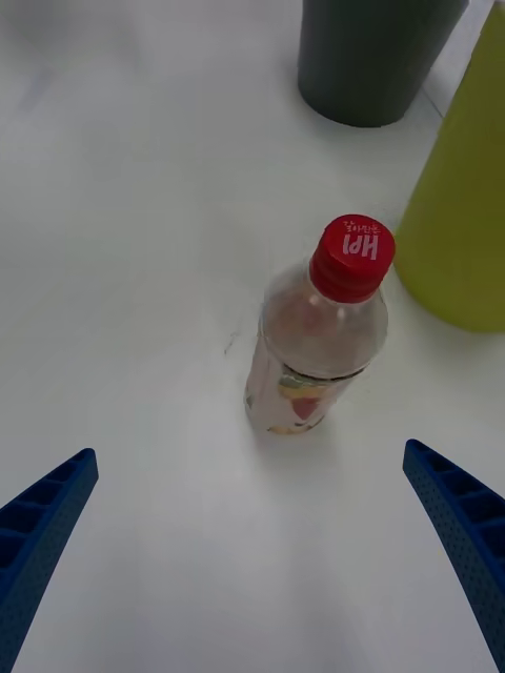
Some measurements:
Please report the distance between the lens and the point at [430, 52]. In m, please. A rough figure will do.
0.45 meters.
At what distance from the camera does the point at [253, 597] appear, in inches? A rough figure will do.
11 inches.
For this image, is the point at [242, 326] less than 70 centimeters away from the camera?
Yes.
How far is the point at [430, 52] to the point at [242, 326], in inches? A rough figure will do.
15 inches.
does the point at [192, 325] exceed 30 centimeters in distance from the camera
Yes.
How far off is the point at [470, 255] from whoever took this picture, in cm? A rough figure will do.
32 centimeters.
